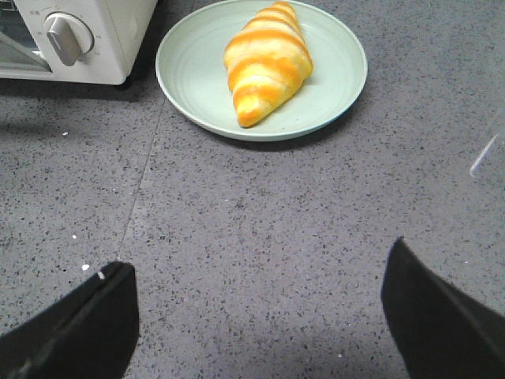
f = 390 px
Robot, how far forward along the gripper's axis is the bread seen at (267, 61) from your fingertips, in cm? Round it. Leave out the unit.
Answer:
26
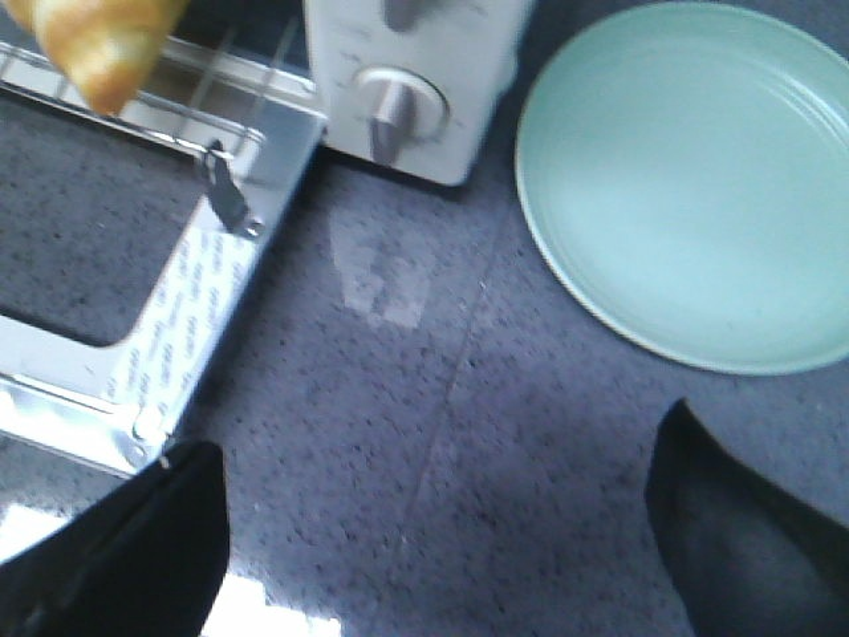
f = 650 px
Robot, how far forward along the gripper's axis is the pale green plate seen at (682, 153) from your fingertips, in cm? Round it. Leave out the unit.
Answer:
24
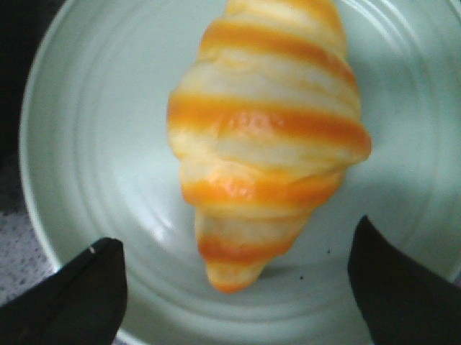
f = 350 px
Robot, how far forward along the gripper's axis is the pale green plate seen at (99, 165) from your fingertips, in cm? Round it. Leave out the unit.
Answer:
6
